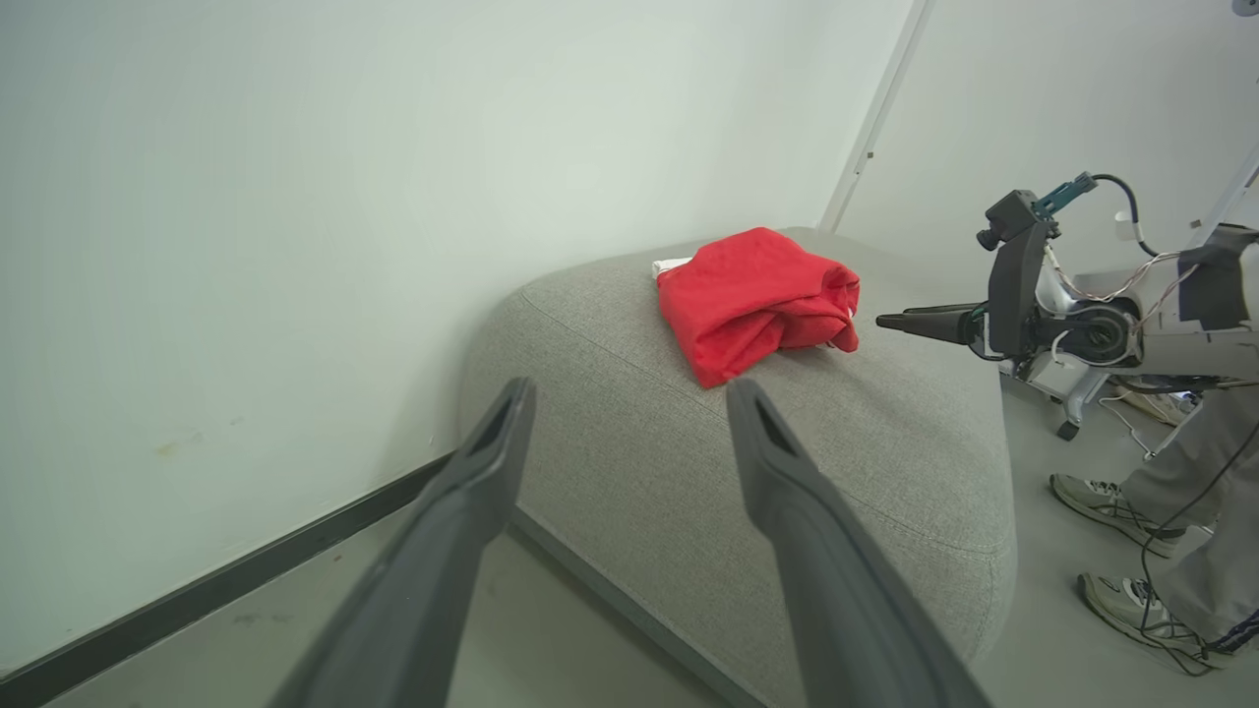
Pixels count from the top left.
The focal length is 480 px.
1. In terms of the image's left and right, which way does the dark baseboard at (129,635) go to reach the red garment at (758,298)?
right
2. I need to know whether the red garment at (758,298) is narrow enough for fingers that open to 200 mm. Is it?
yes
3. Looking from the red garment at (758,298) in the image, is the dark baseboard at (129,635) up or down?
down
